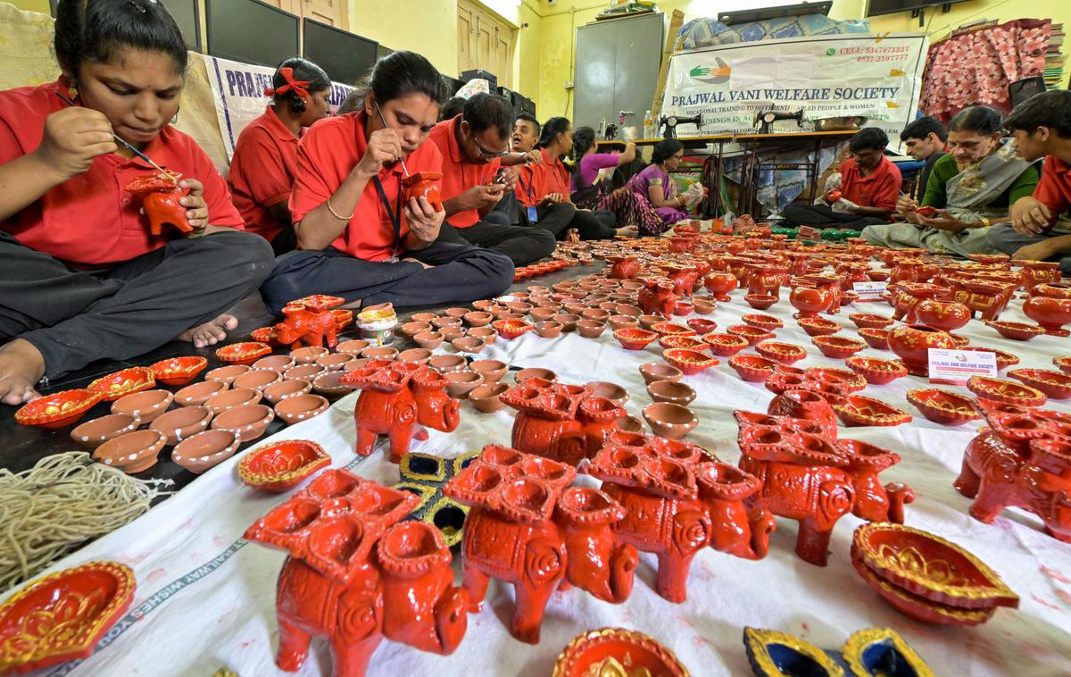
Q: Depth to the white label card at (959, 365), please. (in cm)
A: The white label card at (959, 365) sits about 76.9 centimetres away.
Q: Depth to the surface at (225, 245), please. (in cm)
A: The surface at (225, 245) sits about 93.0 centimetres away.
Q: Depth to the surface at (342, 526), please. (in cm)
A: The surface at (342, 526) sits about 41.5 centimetres away.
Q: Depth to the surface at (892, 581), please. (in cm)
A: The surface at (892, 581) sits about 44.5 centimetres away.
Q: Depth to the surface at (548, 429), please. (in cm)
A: The surface at (548, 429) sits about 57.4 centimetres away.
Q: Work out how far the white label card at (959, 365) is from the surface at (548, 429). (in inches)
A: About 23.8 inches.
